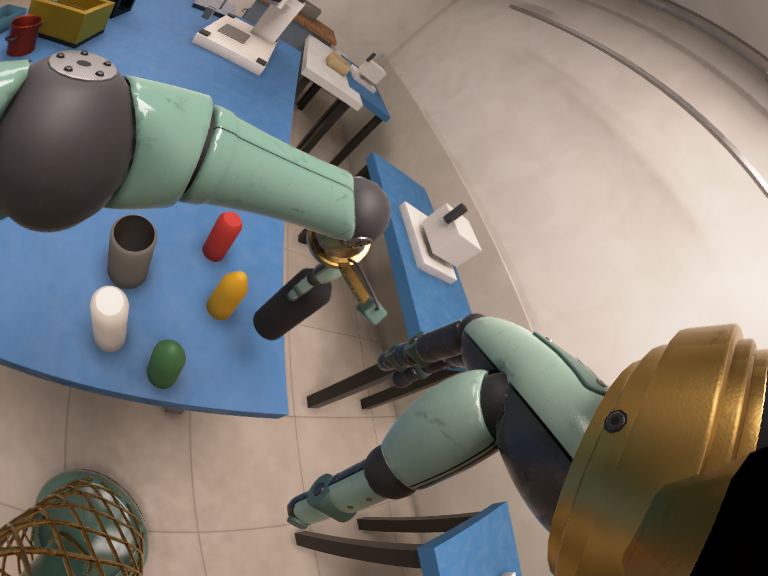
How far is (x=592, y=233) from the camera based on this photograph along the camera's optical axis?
1328mm

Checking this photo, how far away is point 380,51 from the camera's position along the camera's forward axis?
3410 millimetres

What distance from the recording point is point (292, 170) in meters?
0.163

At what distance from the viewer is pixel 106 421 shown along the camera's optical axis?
0.728m

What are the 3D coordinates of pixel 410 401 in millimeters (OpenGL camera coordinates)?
(155, -666, -1750)

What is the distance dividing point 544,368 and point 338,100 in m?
2.537

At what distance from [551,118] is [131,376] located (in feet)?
7.565

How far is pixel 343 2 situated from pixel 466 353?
4456 mm

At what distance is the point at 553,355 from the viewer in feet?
0.231

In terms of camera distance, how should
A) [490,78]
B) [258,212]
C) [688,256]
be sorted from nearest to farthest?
[258,212] → [688,256] → [490,78]

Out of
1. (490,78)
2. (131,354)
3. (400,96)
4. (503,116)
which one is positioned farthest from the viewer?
(400,96)

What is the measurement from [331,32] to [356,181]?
364.1 cm

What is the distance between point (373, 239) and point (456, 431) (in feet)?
0.628

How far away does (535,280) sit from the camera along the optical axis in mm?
1513

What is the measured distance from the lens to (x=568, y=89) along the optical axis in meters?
1.551

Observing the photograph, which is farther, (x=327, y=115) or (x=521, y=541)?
(x=327, y=115)

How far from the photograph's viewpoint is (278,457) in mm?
1168

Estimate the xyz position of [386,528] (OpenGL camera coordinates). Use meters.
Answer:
(0.011, -1.066, -1.103)

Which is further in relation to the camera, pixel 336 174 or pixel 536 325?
pixel 536 325

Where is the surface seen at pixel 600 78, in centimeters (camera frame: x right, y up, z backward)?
(142.0, 137.4, -137.6)

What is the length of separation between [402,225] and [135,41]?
139.2 centimetres

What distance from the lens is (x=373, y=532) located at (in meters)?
1.242

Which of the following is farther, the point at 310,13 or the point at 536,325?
the point at 310,13
